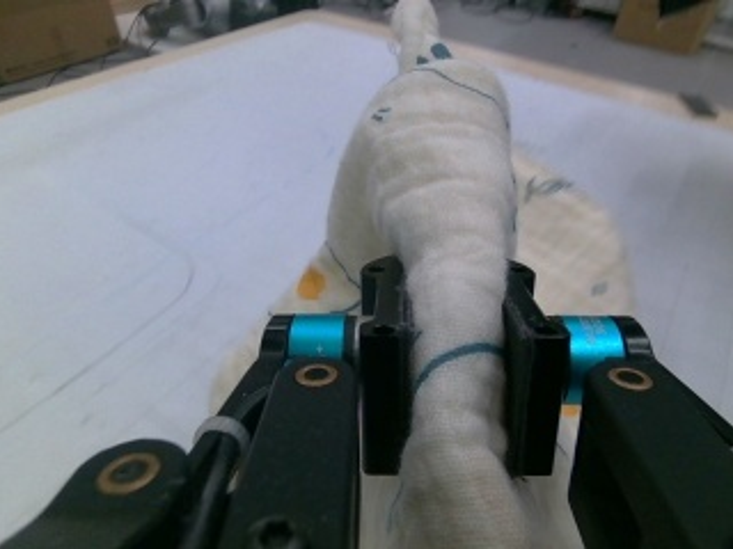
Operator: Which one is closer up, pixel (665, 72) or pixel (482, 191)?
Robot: pixel (482, 191)
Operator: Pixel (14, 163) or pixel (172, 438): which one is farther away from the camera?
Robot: pixel (14, 163)
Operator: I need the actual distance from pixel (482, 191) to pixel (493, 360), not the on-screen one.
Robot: 1.7 inches
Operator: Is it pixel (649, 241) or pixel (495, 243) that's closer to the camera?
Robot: pixel (495, 243)
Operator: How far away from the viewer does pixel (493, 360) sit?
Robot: 3.3 inches
